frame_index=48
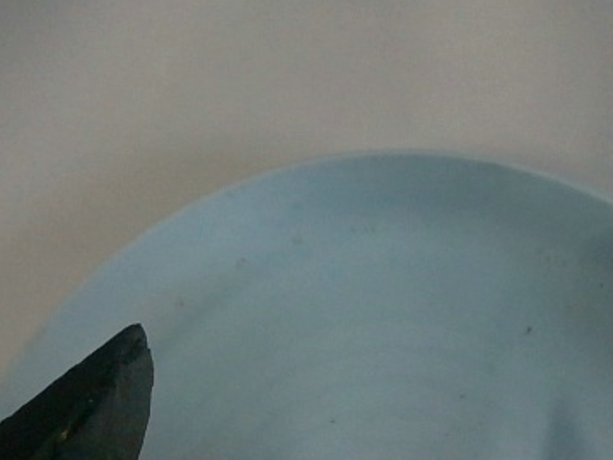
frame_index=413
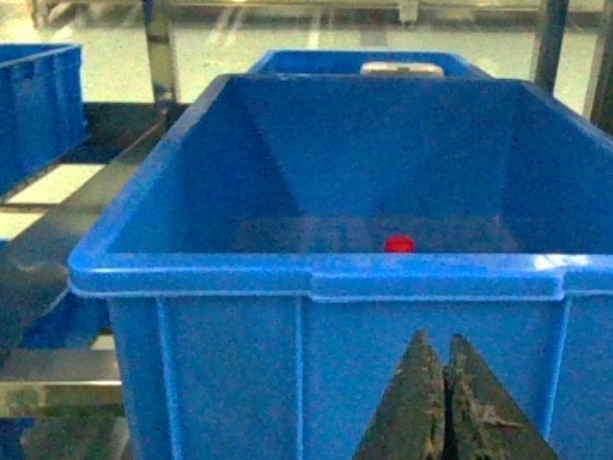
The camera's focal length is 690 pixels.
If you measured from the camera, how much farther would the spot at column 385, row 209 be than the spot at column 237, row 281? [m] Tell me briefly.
0.489 meters behind.
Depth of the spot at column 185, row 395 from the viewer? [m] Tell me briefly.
The spot at column 185, row 395 sits about 0.364 meters away.
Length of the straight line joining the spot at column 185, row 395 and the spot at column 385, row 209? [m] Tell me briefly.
Just about 0.490 meters.
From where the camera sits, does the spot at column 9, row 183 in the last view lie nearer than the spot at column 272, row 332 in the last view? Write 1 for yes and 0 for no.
0
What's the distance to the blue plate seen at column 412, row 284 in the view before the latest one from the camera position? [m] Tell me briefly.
Maybe 0.160 meters.
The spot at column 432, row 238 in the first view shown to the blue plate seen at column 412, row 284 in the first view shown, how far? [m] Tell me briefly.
The distance is about 0.012 meters.
